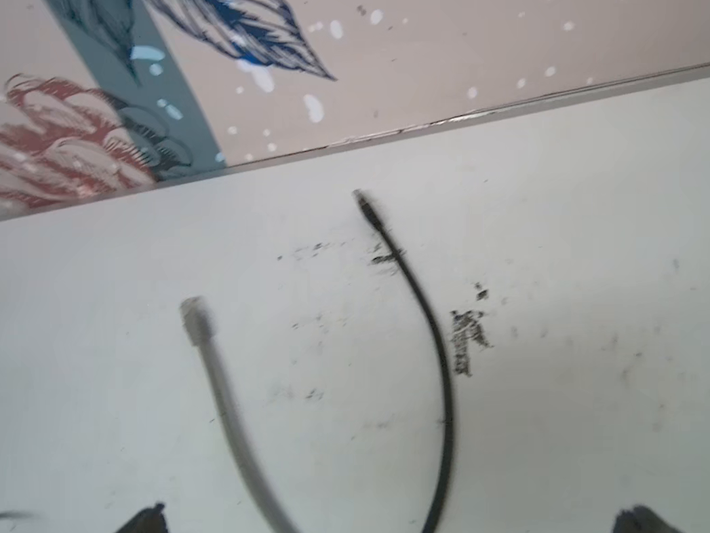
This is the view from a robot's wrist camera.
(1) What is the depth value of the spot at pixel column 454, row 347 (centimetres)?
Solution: approx. 29.7cm
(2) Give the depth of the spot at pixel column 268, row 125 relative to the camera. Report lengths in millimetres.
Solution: approx. 495mm
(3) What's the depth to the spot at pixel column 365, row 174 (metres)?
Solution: approx. 0.428m
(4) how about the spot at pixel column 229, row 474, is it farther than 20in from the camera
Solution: no
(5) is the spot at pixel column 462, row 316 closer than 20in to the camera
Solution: yes
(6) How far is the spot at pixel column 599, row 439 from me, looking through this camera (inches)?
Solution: approx. 9.5in
